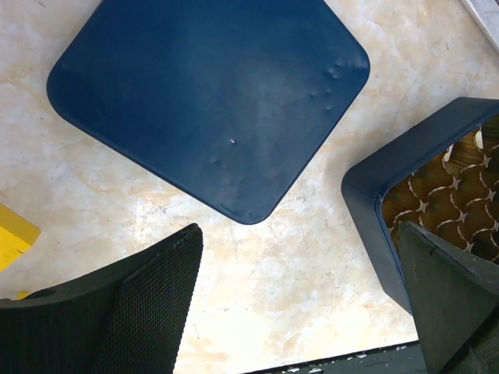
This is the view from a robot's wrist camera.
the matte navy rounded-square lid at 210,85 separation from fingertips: 15.2 cm
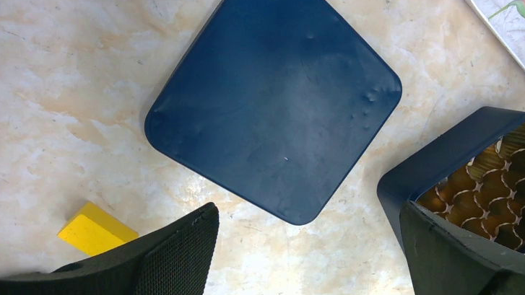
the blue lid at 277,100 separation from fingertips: 15.5 cm
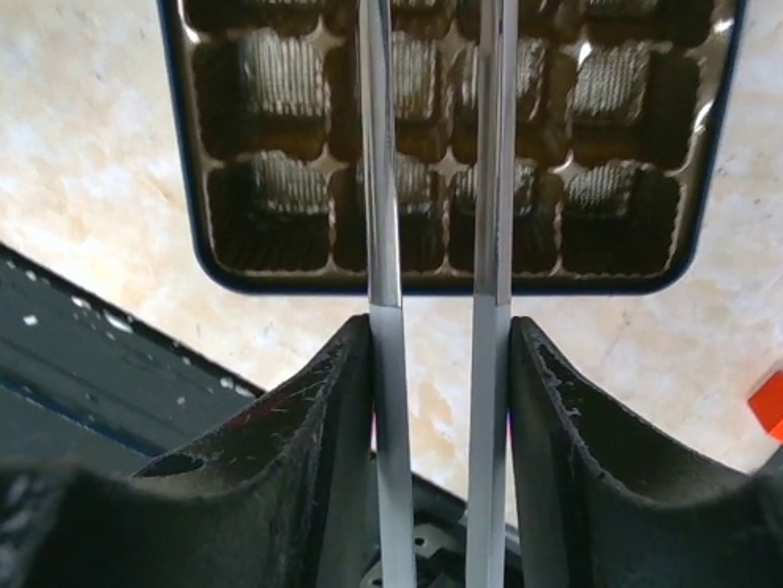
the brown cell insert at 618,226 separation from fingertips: 13.3 cm
